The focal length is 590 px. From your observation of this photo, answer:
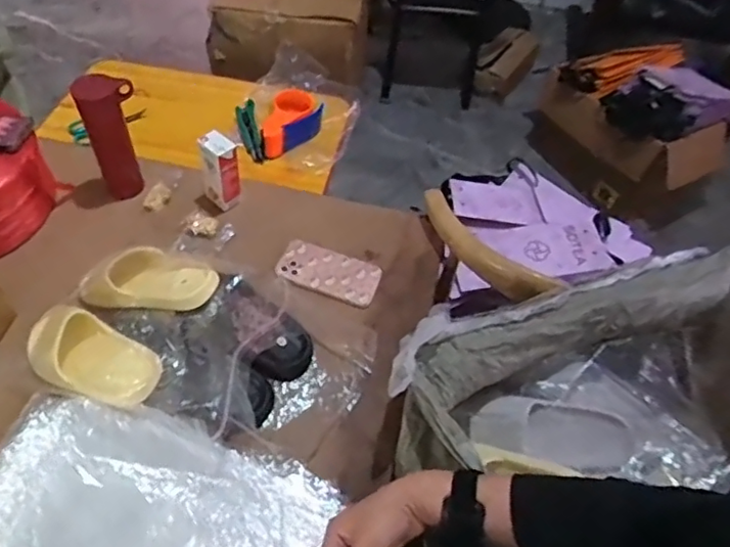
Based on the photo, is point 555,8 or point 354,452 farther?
point 555,8

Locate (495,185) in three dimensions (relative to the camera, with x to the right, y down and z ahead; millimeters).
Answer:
(256, -175, 1179)

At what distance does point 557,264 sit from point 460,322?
341mm

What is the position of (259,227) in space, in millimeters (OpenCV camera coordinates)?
(-180, -79, 995)

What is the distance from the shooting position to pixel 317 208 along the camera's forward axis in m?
0.99

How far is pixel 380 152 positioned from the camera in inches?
73.49

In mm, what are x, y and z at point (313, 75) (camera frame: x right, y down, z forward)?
(-113, -431, 1262)

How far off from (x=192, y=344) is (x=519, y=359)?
16.99 inches

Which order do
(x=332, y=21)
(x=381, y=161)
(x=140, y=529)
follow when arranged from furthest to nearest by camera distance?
(x=381, y=161)
(x=332, y=21)
(x=140, y=529)

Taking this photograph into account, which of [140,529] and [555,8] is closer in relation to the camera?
[140,529]

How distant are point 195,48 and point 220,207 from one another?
4.443 ft

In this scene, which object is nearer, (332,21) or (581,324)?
(581,324)

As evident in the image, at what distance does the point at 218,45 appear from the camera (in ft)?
5.45

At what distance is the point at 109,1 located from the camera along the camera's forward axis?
7.323ft

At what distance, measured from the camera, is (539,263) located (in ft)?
3.47

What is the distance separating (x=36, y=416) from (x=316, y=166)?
1.974 feet

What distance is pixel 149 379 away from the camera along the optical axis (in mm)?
700

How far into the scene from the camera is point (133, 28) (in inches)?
85.38

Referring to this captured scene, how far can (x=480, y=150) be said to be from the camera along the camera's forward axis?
1.88m

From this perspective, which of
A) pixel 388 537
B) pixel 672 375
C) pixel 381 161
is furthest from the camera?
pixel 381 161

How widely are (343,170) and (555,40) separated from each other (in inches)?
48.78

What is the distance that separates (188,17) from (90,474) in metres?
1.90

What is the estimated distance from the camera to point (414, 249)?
944 mm
